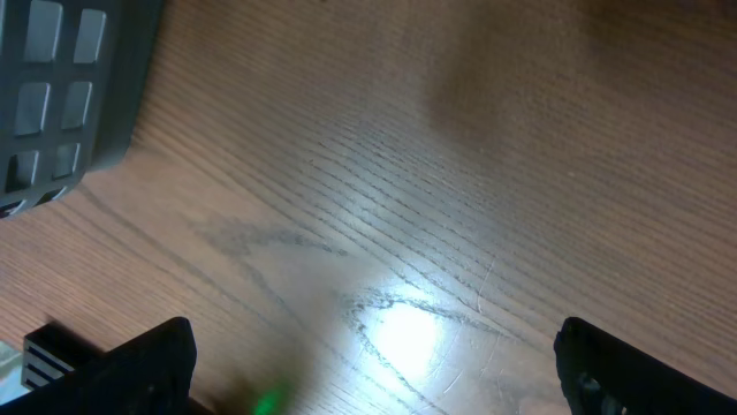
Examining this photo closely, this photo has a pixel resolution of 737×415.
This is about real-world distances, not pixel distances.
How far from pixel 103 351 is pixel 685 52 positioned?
17.94 inches

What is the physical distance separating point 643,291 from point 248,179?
0.234 m

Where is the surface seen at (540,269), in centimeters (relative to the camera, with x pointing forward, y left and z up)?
(20.5, -9.3, -3.4)

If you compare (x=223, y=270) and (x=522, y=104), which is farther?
(x=223, y=270)

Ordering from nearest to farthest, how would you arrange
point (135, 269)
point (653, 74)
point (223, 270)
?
point (653, 74) < point (223, 270) < point (135, 269)

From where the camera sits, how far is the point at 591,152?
18.2 centimetres

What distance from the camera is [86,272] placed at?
0.305 metres

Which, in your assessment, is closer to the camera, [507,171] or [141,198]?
[507,171]

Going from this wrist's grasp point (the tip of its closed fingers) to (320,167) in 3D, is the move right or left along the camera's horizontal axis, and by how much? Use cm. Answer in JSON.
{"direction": "left", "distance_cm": 2.9}

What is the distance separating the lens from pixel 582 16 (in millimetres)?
168

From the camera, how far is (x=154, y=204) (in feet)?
0.872

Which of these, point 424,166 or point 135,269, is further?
point 135,269

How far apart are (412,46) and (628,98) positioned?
0.343 ft

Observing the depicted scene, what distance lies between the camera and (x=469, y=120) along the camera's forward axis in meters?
0.193

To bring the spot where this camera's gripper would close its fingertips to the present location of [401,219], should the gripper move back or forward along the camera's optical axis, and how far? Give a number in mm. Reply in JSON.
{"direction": "forward", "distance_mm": 124}

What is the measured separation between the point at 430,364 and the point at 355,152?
14.4 cm

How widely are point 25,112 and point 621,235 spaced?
0.291 metres

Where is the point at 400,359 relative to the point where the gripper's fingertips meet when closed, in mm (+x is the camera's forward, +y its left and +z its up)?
(152, -20, -66)

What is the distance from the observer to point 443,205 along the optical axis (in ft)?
0.688

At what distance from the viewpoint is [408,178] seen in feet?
0.692

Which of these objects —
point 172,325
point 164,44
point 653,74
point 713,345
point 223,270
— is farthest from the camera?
point 223,270

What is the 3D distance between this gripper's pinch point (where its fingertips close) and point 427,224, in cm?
12.7

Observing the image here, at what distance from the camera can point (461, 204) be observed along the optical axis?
0.207 m

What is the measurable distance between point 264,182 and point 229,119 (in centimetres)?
4.4

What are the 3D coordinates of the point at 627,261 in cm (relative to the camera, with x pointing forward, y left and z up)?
(19.2, -13.3, -2.7)

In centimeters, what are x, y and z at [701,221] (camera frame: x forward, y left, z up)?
(17.8, -15.9, -0.7)

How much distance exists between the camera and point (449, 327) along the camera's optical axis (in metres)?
0.230
